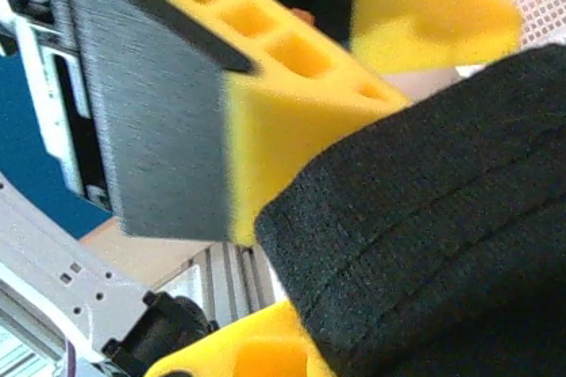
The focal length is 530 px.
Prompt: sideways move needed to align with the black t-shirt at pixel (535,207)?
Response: 1.9 centimeters right.

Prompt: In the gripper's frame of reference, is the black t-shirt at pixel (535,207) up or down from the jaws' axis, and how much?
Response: 3.7 centimeters up.

